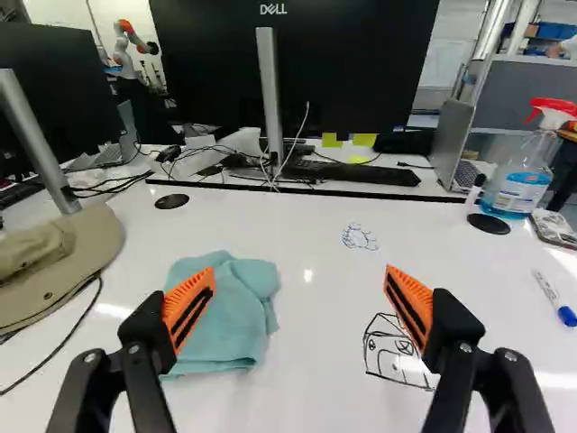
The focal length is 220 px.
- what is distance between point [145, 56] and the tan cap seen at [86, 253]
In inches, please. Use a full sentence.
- Measured point to point, point [145, 56] and the tan cap seen at [86, 253] are 212.8 inches apart.
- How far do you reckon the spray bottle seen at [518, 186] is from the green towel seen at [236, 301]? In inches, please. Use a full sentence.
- The spray bottle seen at [518, 186] and the green towel seen at [236, 301] sit about 25.8 inches from each other.
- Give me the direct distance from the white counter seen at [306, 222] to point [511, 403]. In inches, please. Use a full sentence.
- The distance of the white counter seen at [306, 222] from point [511, 403] is about 18.0 inches.
